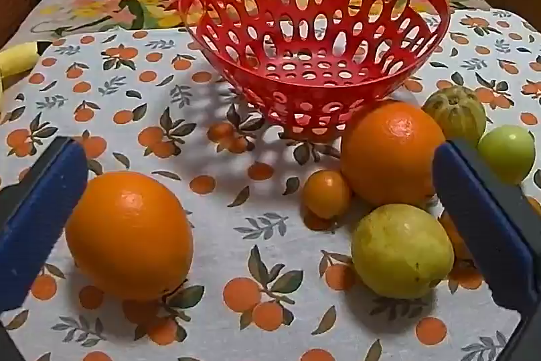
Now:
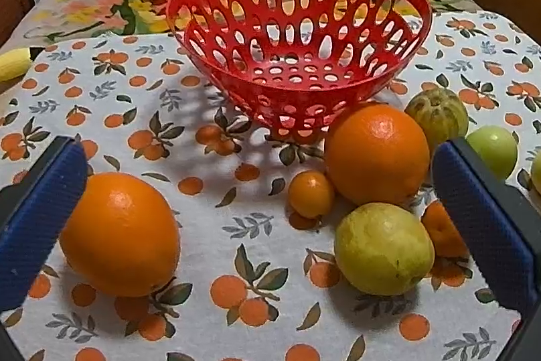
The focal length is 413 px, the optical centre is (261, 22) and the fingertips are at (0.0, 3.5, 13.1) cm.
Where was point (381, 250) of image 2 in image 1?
[401, 253]
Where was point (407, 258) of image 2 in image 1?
[427, 260]
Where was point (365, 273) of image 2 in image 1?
[383, 276]
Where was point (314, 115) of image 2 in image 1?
[329, 113]
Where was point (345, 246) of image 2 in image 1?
[362, 248]
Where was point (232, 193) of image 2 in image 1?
[245, 192]
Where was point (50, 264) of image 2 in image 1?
[56, 265]
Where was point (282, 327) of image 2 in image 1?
[296, 331]
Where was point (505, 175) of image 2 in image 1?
[521, 175]
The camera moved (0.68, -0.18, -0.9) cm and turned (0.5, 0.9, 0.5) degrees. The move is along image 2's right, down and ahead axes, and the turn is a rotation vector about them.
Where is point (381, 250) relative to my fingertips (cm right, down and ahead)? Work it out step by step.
Same point in image 1: (401, 253)
Lens distortion: too large to triangulate
Estimated depth ≈ 20.2 cm
Right of the camera ≈ 6.8 cm
Down from the camera ≈ 13.0 cm
From the fingertips = (right, down, depth) - fingertips = (6.8, 13.0, 20.2) - (0.0, 3.5, 13.1) = (6.8, 9.5, 7.1) cm
Is that point where the fingertips would close? no
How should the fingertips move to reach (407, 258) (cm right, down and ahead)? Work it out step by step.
Same point in image 1: (427, 260)
Lens distortion: too large to triangulate
Estimated depth ≈ 19.7 cm
Right of the camera ≈ 8.3 cm
Down from the camera ≈ 13.4 cm
From the fingertips = (right, down, depth) - fingertips = (8.3, 13.4, 19.7) - (0.0, 3.5, 13.1) = (8.3, 9.9, 6.6) cm
Is that point where the fingertips would close? no
